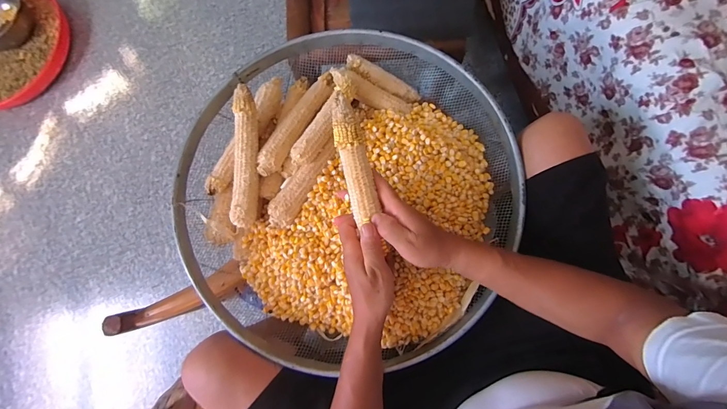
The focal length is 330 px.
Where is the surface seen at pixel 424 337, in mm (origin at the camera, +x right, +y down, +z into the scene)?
(88, 191, 479)

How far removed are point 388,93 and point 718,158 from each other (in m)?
0.455

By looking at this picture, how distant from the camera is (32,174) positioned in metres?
1.033

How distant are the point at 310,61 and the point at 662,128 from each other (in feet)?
2.023

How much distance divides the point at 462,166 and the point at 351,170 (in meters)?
0.191

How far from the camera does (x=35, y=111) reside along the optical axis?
107.6 centimetres

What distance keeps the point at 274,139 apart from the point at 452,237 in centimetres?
29.8

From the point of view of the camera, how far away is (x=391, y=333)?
1.534 ft

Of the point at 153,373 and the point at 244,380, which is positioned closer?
the point at 244,380

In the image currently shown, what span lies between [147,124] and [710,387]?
50.60 inches

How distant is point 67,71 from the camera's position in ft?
3.583

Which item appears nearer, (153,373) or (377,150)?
(377,150)

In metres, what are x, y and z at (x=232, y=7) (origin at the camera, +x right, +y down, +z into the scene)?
(-0.428, -0.644, 1.087)

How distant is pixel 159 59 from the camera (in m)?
1.078

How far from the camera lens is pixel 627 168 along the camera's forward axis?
21.34 inches

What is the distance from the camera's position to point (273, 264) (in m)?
0.509

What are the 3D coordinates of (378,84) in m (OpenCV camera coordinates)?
(0.025, -0.195, 0.544)

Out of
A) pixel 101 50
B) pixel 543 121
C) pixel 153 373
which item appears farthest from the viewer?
pixel 101 50

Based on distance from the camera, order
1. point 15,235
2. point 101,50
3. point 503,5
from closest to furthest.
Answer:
1. point 503,5
2. point 15,235
3. point 101,50

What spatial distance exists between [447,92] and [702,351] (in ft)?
1.410

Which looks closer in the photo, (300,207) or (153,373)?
(300,207)

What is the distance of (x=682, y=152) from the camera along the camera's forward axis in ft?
1.501

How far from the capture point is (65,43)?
1.103 m
